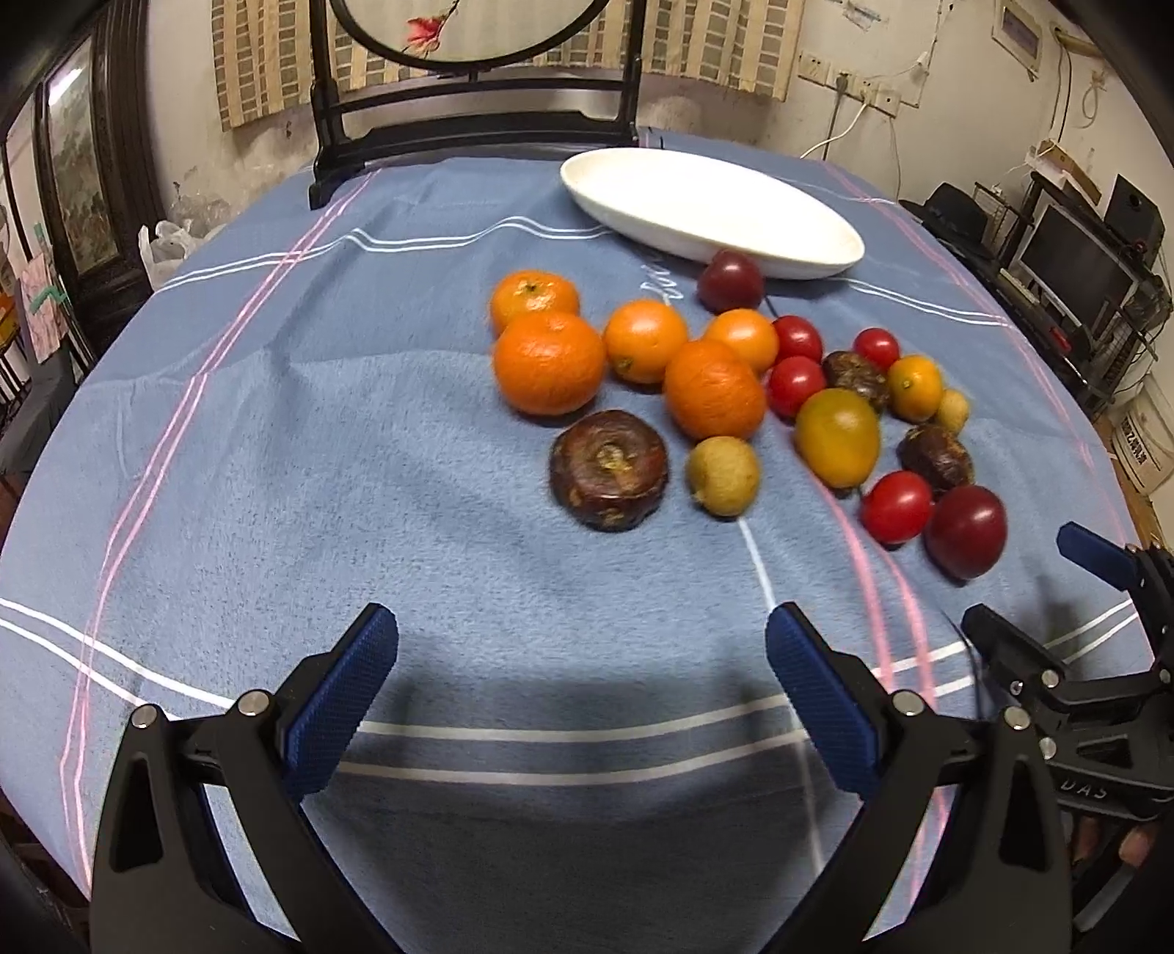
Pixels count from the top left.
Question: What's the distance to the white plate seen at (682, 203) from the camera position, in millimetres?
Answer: The distance between the lens and the white plate seen at (682, 203) is 335 millimetres.

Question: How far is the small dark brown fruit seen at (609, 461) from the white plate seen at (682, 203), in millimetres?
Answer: The direct distance between the small dark brown fruit seen at (609, 461) and the white plate seen at (682, 203) works out to 314 millimetres.

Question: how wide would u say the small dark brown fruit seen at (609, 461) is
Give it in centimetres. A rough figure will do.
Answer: Edge to edge, the small dark brown fruit seen at (609, 461) spans 4 centimetres.

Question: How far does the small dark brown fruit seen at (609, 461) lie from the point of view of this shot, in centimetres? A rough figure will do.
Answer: The distance between the lens and the small dark brown fruit seen at (609, 461) is 15 centimetres.

